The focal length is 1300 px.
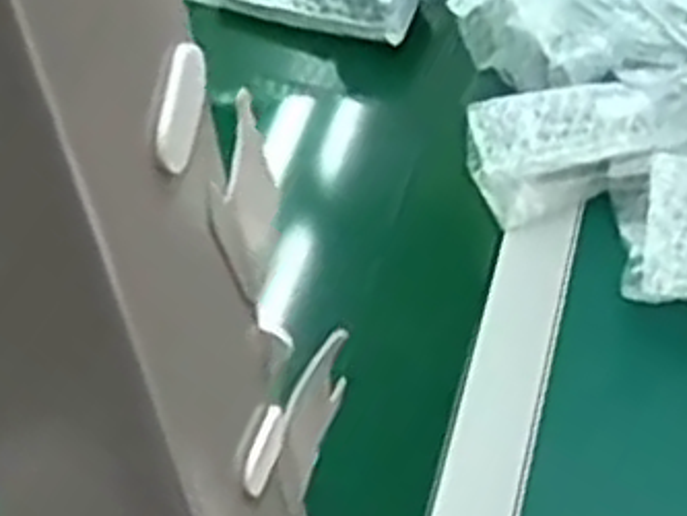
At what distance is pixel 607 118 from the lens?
0.742 m

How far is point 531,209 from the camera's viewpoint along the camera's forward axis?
0.759 m

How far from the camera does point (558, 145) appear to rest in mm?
735

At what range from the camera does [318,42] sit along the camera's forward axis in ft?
3.001

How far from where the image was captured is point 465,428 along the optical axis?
0.688 m

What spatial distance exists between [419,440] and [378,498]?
5.9cm

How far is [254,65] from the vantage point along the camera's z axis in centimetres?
94.3

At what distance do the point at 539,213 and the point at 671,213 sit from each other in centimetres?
9.4

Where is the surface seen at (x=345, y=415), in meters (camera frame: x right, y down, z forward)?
(0.002, 0.130, 1.072)

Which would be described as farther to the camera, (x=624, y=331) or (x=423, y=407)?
(x=423, y=407)

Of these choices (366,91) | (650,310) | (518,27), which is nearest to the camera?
(650,310)

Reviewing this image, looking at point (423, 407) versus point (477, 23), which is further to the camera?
point (423, 407)

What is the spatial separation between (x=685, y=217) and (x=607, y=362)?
8.8 cm

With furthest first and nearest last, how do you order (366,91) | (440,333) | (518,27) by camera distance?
1. (440,333)
2. (366,91)
3. (518,27)

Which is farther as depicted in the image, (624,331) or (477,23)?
(477,23)

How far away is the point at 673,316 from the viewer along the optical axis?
2.281ft

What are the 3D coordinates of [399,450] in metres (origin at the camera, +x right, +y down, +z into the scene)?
(0.047, 0.161, 1.088)

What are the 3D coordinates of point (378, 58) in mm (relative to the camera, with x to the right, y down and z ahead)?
(25, -140, 909)

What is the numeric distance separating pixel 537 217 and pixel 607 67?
0.343ft

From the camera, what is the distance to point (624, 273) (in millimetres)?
721

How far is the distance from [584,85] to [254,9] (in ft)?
0.829

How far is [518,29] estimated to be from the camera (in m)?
0.818

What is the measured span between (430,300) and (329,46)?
0.242m
